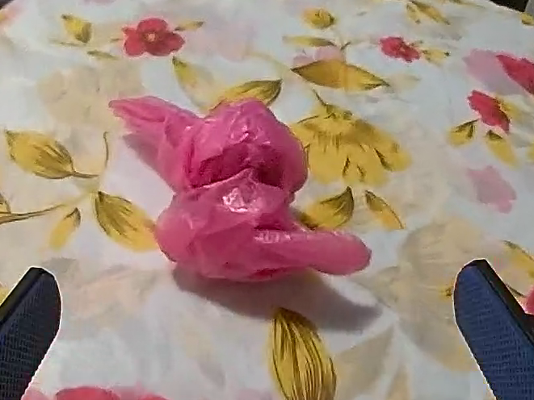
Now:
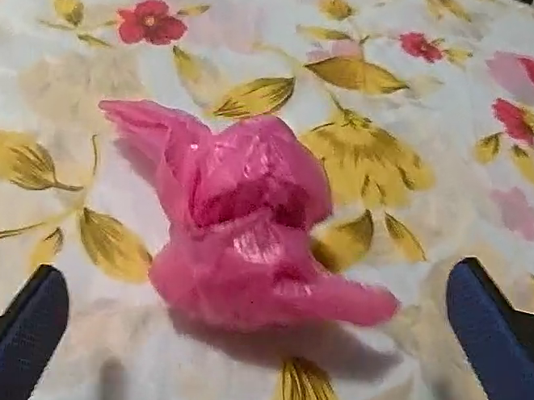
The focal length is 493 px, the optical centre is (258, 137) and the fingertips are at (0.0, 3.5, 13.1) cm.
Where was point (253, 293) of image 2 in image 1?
[241, 244]
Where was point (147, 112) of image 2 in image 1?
[150, 108]
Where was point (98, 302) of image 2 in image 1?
[109, 269]
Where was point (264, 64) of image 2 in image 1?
[254, 69]
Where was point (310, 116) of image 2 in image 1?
[296, 111]
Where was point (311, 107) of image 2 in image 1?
[296, 104]
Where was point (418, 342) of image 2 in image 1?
[397, 297]
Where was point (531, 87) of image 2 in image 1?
[507, 80]
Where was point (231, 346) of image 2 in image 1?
[227, 300]
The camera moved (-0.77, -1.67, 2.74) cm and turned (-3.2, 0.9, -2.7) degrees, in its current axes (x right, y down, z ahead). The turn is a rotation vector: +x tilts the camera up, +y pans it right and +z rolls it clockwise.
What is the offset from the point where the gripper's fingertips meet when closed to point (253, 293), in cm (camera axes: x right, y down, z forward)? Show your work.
Match in image 1: (241, 244)
Lens distortion: small
With the camera's turn undone = (241, 244) rotated by (3.2, -0.9, 2.7) degrees = (229, 214)
Parallax in y = 214 - 293 = -79 px
Pixels from centre = 214 - 137 = 77 px
Depth = (focal length · move down - pixels from centre · move ahead) / parallax = (493 · (-1.67) - 77 · 2.74) / (-79) = (-823.31 - 210.98) / (-79) = -1034.29 / (-79) = 13.1 cm
Right of the camera ≈ -0.1 cm
Down from the camera ≈ 4.3 cm
From the fingertips = (right, down, depth) - fingertips = (-0.1, 4.3, 13.1) - (0.0, 3.5, 13.1) = (-0.1, 0.8, 0.0) cm
Would the fingertips close on that exact spot? yes
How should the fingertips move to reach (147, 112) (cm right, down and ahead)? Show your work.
Match in image 1: (150, 108)
Lens distortion: small
With the camera's turn undone = (150, 108) rotated by (3.2, -0.9, 2.7) degrees = (143, 75)
Parallax in y = 75 - 112 = -37 px
Pixels from centre = 75 - 137 = -62 px
Depth = (focal length · move down - pixels from centre · move ahead) / parallax = (493 · (-1.67) - (-62) · 2.74) / (-37) = (-823.31 - (-169.88)) / (-37) = -653.43 / (-37) = 17.7 cm
Right of the camera = (x - centre x) · depth / focal length = (147 - 258) · 17.7 / 493 = -4.0 cm
Down from the camera = (y - centre y) · depth / focal length = (112 - 137) · 17.7 / 493 = -0.9 cm
From the fingertips = (right, down, depth) - fingertips = (-4.0, -0.9, 17.7) - (0.0, 3.5, 13.1) = (-4.0, -4.4, 4.6) cm
Would the fingertips close on that exact spot? no
